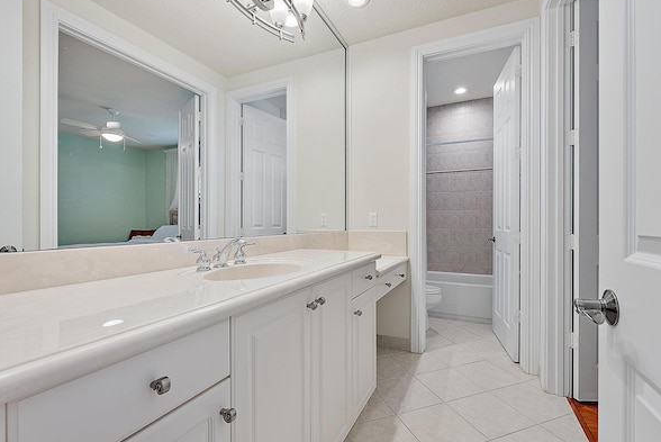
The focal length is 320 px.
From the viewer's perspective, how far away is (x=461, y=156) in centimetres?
369

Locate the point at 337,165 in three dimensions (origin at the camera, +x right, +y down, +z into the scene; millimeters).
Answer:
(61, -428, 2512)

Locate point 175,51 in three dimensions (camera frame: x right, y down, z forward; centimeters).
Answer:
(-62, -68, 132)

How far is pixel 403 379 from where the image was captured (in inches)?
78.7

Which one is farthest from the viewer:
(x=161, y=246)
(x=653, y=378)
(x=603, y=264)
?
(x=161, y=246)

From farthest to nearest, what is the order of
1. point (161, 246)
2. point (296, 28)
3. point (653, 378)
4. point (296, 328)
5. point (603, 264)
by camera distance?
point (296, 28) > point (161, 246) > point (296, 328) > point (603, 264) > point (653, 378)

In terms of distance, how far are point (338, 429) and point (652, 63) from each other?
4.67 feet

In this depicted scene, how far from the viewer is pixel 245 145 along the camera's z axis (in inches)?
67.9

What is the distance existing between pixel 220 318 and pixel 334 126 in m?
2.04

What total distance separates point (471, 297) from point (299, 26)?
2844mm

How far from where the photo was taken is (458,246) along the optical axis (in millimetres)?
3657

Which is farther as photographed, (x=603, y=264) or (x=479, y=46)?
(x=479, y=46)

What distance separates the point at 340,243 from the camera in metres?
2.45

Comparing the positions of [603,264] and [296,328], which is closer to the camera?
[603,264]

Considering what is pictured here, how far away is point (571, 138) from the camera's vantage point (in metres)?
1.70

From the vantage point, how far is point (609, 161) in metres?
0.58

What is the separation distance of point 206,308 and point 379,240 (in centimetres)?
191

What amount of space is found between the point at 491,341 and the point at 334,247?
1551 millimetres

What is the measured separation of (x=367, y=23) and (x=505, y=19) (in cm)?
92

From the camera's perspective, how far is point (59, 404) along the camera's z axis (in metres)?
0.45

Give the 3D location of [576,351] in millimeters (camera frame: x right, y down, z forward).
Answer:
(1335, 708, 1701)

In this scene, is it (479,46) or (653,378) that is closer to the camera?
(653,378)

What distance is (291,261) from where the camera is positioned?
1.52 meters
